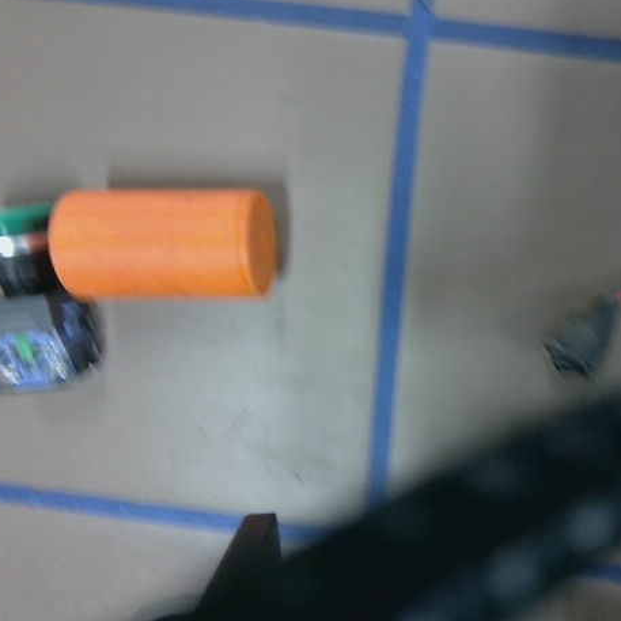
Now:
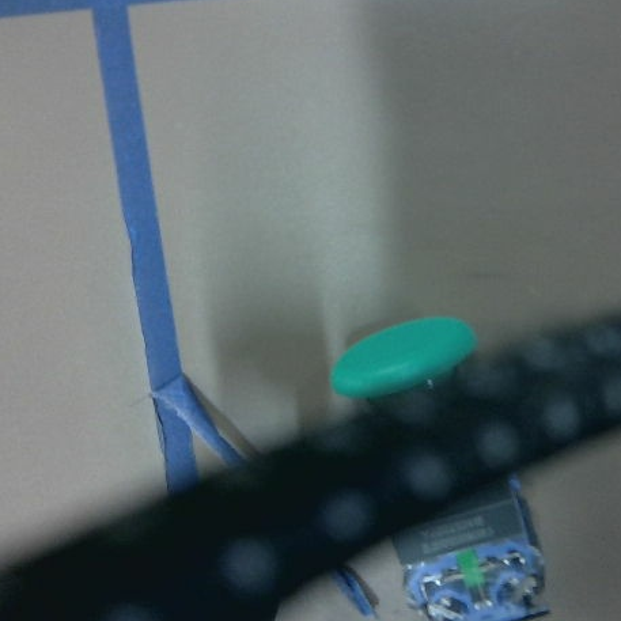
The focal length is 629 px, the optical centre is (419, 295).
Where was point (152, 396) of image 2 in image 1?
out of view
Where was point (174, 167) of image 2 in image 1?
out of view
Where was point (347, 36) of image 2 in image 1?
[64, 64]
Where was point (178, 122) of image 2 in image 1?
out of view
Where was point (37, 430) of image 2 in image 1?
out of view
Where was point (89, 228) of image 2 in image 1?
out of view
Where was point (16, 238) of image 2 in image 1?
out of view
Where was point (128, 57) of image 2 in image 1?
out of view
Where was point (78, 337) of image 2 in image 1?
out of view
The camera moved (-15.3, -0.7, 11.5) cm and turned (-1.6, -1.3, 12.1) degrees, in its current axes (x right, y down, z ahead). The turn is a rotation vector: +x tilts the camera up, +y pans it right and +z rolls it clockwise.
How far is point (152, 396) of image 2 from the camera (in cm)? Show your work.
Same point in image 1: out of view, so can't triangulate
Depth ≈ 18.6 cm
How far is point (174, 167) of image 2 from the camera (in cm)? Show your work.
Same point in image 1: out of view, so can't triangulate
Depth ≈ 17.5 cm
